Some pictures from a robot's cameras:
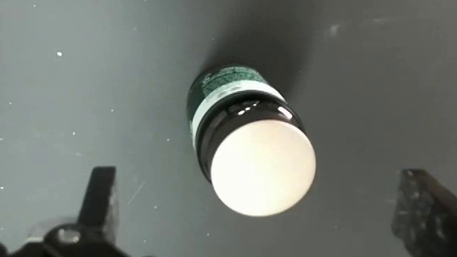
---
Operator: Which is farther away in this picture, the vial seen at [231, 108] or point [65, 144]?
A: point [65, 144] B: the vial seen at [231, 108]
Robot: A: point [65, 144]
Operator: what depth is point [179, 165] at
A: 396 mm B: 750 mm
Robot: A: 396 mm
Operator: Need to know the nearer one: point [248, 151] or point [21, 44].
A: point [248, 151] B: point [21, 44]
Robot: A: point [248, 151]
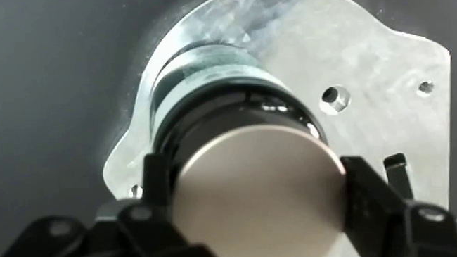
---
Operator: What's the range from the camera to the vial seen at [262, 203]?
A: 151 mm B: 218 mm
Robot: A: 151 mm
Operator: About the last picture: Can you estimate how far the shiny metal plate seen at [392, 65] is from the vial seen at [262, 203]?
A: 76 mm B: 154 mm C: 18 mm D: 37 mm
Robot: B: 154 mm
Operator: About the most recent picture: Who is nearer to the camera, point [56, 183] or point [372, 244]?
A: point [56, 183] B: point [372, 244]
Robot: B: point [372, 244]
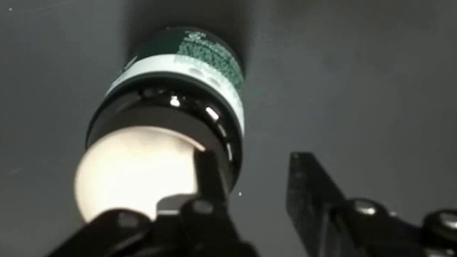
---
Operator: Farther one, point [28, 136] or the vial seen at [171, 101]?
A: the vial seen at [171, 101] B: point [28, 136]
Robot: B: point [28, 136]
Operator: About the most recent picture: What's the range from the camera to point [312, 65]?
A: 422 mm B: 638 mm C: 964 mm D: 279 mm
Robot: D: 279 mm
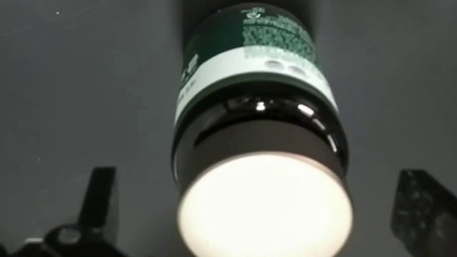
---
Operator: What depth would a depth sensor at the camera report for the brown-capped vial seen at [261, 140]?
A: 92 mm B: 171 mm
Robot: B: 171 mm
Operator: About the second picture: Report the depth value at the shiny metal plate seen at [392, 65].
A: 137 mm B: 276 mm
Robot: B: 276 mm
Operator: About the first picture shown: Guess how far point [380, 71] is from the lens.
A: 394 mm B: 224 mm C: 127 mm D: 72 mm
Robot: A: 394 mm
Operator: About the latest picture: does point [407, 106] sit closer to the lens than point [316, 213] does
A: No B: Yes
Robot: A: No
